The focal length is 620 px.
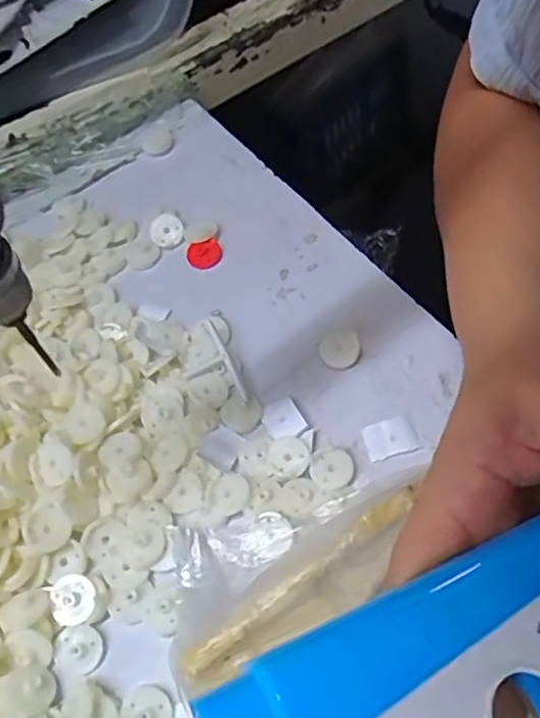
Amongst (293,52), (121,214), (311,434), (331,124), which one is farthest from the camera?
(331,124)

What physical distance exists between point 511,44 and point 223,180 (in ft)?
0.704

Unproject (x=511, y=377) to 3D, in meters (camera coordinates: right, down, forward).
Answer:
(0.078, 0.006, 0.197)

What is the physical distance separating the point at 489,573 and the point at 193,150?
39.2 cm

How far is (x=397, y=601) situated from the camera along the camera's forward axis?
6.24 inches

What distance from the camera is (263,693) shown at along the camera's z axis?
0.141m

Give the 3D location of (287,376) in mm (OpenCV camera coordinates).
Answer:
(11, 10, 363)

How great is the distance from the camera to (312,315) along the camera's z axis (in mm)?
386

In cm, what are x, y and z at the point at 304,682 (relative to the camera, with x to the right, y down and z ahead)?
(0.8, 7.6, 14.2)

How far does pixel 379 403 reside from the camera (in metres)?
0.345

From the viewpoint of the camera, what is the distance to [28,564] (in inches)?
12.22

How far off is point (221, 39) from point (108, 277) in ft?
0.814

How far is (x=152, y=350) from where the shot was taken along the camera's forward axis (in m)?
0.374

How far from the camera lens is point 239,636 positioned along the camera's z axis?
0.261 m

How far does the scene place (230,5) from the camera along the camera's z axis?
1.792 feet

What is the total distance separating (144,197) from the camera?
451 mm

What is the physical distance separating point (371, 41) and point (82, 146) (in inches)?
25.06

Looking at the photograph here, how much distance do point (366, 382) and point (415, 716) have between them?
0.237 m

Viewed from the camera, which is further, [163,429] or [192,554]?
[163,429]

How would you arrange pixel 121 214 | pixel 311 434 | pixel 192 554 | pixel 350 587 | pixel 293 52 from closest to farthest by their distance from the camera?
1. pixel 350 587
2. pixel 192 554
3. pixel 311 434
4. pixel 121 214
5. pixel 293 52

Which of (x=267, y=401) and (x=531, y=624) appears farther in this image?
(x=267, y=401)

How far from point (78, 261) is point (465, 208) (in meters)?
0.253

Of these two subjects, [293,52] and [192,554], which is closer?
[192,554]
